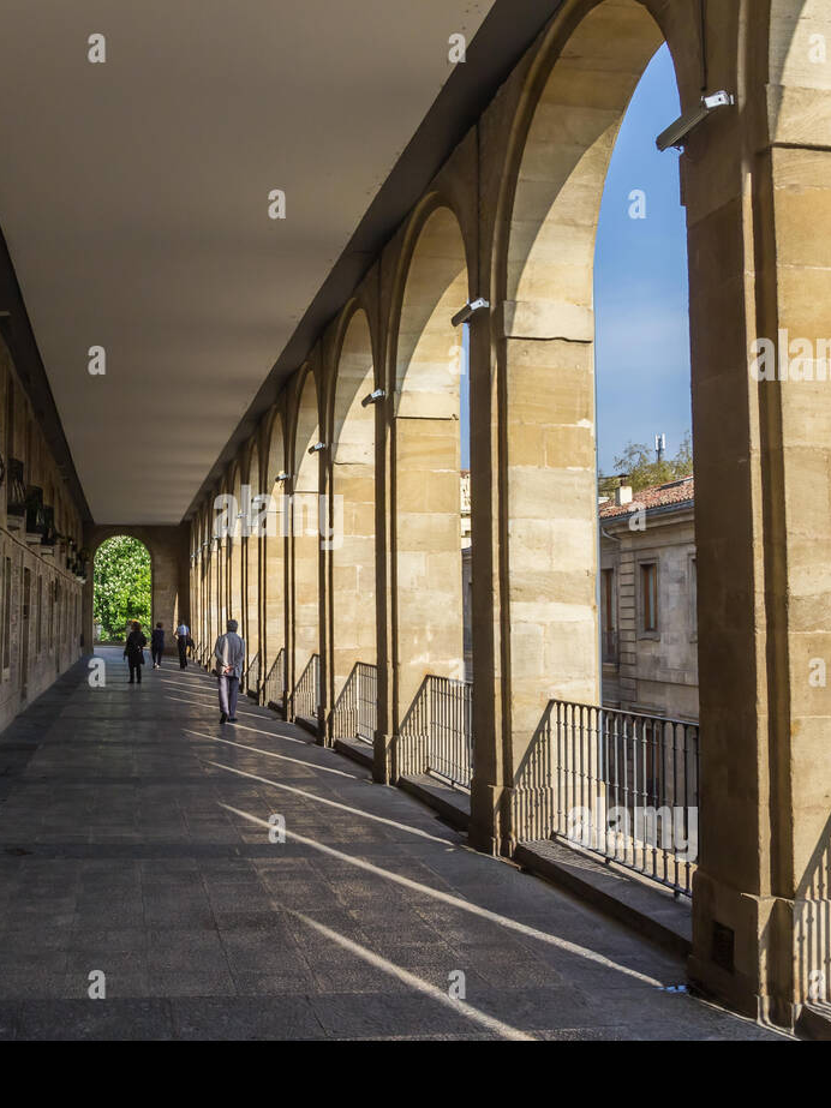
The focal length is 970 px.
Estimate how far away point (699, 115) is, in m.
4.180
